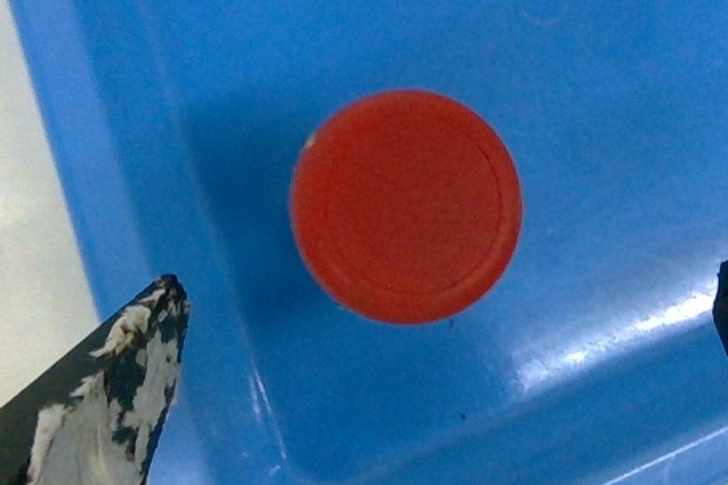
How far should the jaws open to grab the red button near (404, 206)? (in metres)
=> Approximately 0.038 m.
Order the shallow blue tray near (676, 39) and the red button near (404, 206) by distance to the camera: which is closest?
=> The nearer one is the red button.
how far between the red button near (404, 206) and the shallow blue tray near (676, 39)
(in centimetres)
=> My estimate is 13.6 cm.
